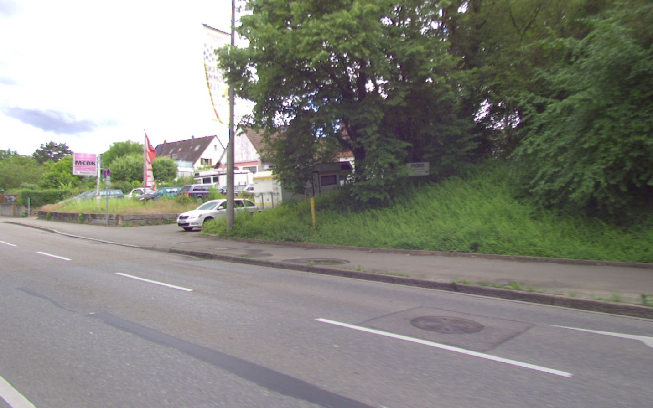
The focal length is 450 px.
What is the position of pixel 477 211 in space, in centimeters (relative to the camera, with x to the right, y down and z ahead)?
(443, 21, 1340)

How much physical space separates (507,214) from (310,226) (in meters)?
6.62

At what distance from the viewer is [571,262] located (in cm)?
993

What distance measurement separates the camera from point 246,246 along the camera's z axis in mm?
14815

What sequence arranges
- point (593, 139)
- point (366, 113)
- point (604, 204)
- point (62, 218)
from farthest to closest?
point (62, 218)
point (366, 113)
point (604, 204)
point (593, 139)

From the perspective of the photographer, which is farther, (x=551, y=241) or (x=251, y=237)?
(x=251, y=237)

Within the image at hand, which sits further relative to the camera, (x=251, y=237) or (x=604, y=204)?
(x=251, y=237)

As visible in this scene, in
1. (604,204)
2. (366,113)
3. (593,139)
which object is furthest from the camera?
(366,113)

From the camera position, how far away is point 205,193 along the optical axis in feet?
103

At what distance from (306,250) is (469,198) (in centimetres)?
546

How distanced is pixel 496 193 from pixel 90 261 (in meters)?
12.2

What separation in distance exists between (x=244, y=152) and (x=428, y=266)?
38.1 meters

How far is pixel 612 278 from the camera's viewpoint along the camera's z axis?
809cm

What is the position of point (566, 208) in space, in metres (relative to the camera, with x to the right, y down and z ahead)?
(6.54, 0.11, 12.44)

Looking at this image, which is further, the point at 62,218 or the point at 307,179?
the point at 62,218

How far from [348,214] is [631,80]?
9.28m

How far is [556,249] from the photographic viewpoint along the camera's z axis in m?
10.9

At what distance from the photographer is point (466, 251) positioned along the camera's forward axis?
1157 centimetres

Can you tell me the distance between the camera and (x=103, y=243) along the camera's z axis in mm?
17740

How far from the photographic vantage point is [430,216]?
14.0 m

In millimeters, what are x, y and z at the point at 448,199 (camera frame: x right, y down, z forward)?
(4125, -158, 15486)

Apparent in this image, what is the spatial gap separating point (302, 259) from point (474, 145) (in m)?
8.16

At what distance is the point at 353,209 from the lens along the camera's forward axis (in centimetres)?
1724
